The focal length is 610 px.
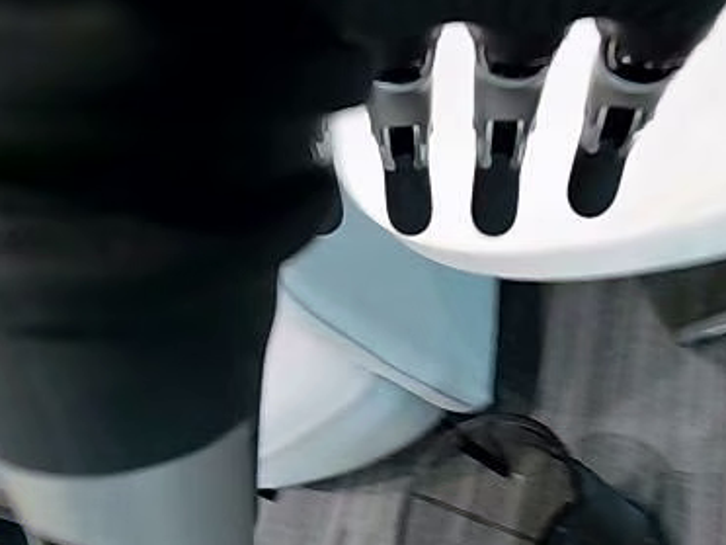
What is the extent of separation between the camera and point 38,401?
2.48 inches

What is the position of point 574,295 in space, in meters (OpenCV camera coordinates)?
(0.343, 0.038, 0.991)

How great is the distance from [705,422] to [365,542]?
0.571 meters

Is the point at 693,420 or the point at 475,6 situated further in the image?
the point at 693,420

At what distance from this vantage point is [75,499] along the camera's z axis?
0.230ft

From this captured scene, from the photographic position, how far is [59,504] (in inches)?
2.78

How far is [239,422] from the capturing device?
0.260 feet

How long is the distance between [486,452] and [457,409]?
0.144 meters

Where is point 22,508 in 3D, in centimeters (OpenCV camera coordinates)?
(-4.1, 2.9, 7.3)

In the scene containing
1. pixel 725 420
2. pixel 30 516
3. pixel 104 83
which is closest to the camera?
pixel 104 83

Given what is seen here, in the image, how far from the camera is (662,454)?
2.536 ft

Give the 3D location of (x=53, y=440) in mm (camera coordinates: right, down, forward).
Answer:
(-33, 18, 65)

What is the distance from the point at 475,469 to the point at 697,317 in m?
0.387

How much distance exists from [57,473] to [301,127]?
0.046m

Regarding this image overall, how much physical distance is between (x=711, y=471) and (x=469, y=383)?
31.1 centimetres

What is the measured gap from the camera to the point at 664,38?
79 millimetres

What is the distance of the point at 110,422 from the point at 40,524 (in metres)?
0.021

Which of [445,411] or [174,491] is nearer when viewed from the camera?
[174,491]

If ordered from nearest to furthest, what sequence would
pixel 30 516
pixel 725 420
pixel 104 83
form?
pixel 104 83, pixel 30 516, pixel 725 420

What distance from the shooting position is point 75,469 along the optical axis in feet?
0.222

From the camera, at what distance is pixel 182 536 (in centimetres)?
8.1

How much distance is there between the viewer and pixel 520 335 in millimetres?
988

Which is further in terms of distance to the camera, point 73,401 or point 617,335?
point 617,335
